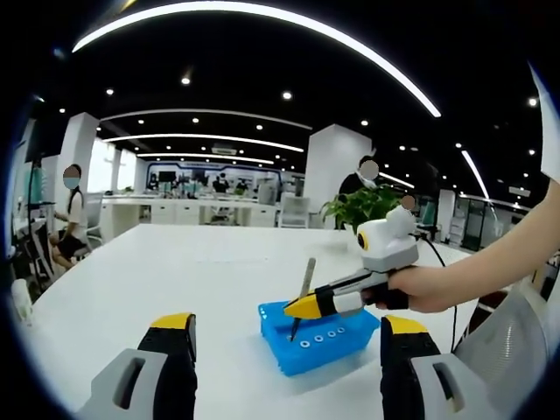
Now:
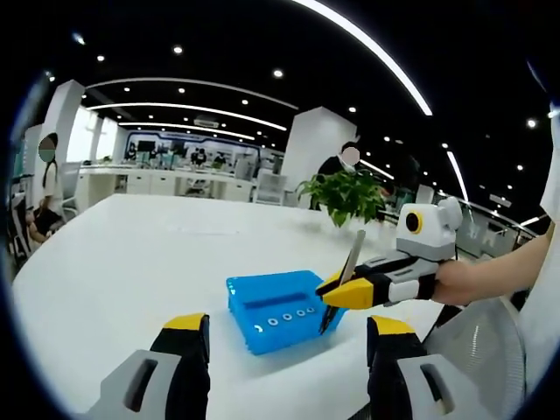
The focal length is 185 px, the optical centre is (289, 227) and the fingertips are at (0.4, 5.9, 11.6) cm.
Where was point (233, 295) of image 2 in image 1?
[264, 320]
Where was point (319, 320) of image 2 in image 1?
[349, 339]
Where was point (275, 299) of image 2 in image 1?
[306, 322]
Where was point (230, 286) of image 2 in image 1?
[262, 312]
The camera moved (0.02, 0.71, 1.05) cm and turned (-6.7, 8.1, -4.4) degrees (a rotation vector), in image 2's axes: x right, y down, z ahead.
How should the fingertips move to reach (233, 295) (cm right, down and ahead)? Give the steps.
In image 1: (264, 320)
Lens distortion: small
Corrected for the turn = (264, 320) rotated by (6.7, -8.1, 4.4) degrees = (232, 294)
Shift in x = 232 - 233 = -1 px, too small to triangulate
Depth ≈ 23.0 cm
Right of the camera ≈ -7.7 cm
Down from the camera ≈ 9.1 cm
From the fingertips = (right, down, depth) - fingertips = (-7.7, 9.1, 23.0) - (0.4, 5.9, 11.6) = (-8.1, 3.2, 11.4) cm
Would the fingertips close on that exact spot? no
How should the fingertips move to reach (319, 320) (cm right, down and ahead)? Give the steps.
In image 1: (349, 339)
Lens distortion: too large to triangulate
Depth ≈ 23.3 cm
Right of the camera ≈ 4.2 cm
Down from the camera ≈ 13.0 cm
From the fingertips = (right, down, depth) - fingertips = (4.2, 13.0, 23.3) - (0.4, 5.9, 11.6) = (3.8, 7.1, 11.7) cm
Would the fingertips close on that exact spot? no
